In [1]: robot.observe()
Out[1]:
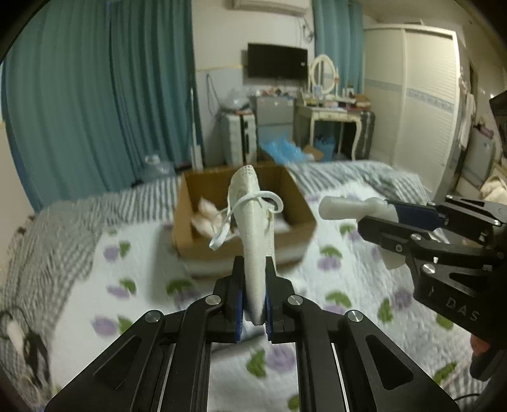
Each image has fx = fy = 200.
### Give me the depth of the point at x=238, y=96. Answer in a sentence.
Measured from the camera, the point at x=238, y=96 is 167.0 cm away.

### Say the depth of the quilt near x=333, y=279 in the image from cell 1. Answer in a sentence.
By my estimate, the quilt near x=333, y=279 in the image from cell 1 is 31.8 cm from the camera.

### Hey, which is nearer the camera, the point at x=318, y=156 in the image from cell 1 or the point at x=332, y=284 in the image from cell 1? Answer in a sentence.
Between the point at x=318, y=156 in the image from cell 1 and the point at x=332, y=284 in the image from cell 1, the one closer to the camera is the point at x=332, y=284 in the image from cell 1.

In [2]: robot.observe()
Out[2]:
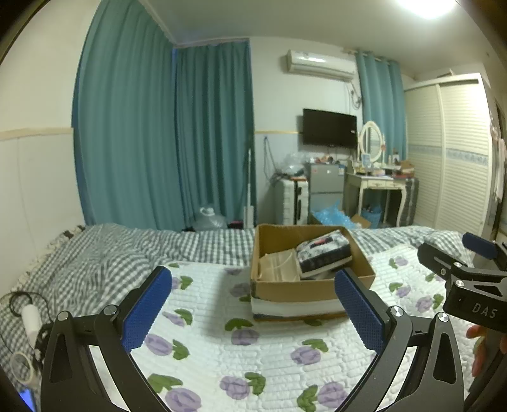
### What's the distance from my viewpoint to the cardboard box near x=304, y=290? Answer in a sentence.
The camera's distance to the cardboard box near x=304, y=290 comes out to 27.8 cm.

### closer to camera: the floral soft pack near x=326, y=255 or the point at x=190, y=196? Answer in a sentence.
Between the floral soft pack near x=326, y=255 and the point at x=190, y=196, the one more in the foreground is the floral soft pack near x=326, y=255.

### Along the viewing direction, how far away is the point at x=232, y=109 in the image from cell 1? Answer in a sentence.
The depth at the point at x=232, y=109 in the image from cell 1 is 165.7 cm.

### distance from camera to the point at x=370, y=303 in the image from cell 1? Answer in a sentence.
From where the picture was taken, the point at x=370, y=303 in the image from cell 1 is about 26.5 cm away.

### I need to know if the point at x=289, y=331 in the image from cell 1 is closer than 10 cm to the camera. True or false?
True

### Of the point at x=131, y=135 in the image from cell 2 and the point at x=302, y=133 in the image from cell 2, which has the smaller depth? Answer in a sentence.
When the point at x=131, y=135 in the image from cell 2 and the point at x=302, y=133 in the image from cell 2 are compared by distance to the camera, the closer is the point at x=131, y=135 in the image from cell 2.

